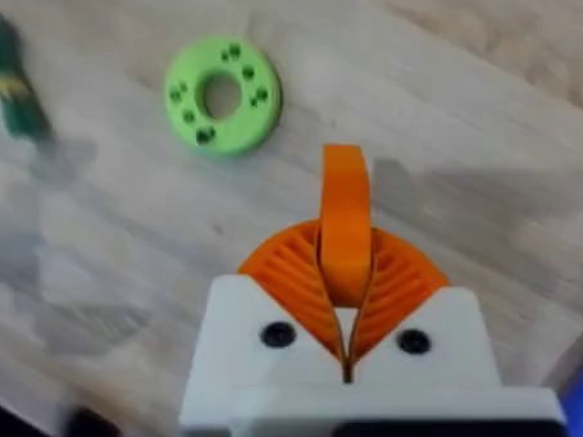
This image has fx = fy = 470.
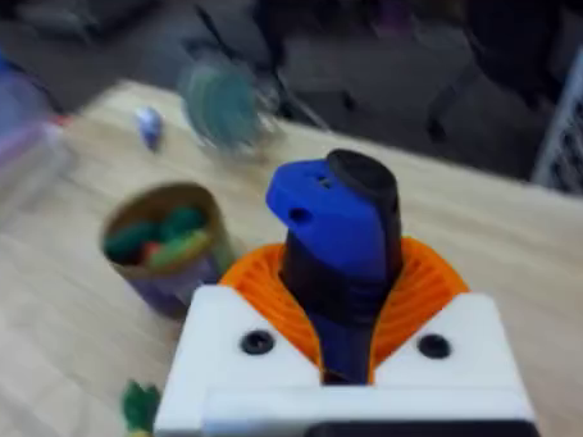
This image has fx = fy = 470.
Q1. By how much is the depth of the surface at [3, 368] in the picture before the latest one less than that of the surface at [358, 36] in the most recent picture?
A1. 2.481 m

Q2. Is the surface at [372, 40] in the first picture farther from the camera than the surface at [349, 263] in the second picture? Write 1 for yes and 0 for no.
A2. 1

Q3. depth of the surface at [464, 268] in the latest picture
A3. 0.539 m

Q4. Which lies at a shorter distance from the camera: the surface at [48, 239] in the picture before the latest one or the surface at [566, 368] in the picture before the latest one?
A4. the surface at [566, 368] in the picture before the latest one

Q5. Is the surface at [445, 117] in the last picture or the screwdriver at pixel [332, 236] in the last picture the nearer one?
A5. the screwdriver at pixel [332, 236] in the last picture

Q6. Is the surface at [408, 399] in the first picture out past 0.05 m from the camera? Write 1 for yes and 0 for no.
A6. 1

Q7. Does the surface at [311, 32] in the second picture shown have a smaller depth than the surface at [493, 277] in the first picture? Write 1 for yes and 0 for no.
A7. 0

